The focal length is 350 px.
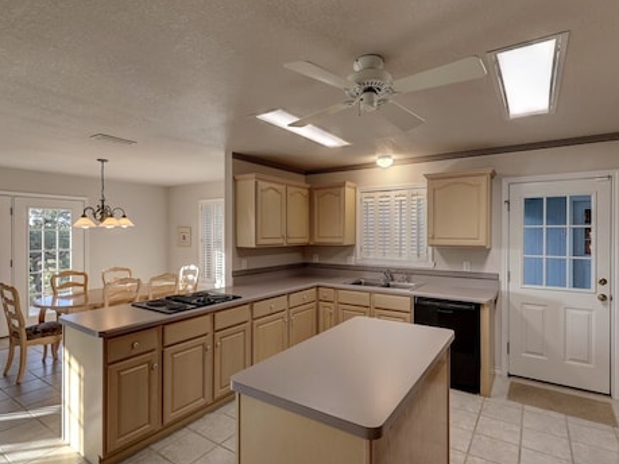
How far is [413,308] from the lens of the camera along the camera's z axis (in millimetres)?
3534

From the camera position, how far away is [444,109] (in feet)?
8.45

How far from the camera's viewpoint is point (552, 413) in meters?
2.93

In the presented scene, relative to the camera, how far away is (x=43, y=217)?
533 cm

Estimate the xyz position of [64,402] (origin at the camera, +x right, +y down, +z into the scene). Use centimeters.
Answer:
(-174, 121, 250)

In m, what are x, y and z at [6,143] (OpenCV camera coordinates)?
(-3.10, -0.90, 3.60)

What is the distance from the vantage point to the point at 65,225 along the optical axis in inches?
220

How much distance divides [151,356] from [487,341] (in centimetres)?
282

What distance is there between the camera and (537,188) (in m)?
3.50

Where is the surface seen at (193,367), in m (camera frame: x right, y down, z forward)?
(-0.91, 1.07, 2.78)

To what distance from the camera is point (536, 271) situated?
352cm

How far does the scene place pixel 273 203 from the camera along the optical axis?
4.07m

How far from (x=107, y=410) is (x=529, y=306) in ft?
12.3

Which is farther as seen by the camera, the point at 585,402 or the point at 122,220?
the point at 122,220

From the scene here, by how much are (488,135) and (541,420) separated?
2454mm

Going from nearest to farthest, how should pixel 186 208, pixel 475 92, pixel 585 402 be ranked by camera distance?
pixel 475 92, pixel 585 402, pixel 186 208

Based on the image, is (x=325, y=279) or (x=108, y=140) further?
(x=325, y=279)

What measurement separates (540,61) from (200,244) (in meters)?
5.86

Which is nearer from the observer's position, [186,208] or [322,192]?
[322,192]

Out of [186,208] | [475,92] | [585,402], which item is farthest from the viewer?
[186,208]

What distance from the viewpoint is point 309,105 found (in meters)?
2.48

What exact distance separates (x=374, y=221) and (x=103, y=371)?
3316mm

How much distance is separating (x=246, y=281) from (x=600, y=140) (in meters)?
3.82
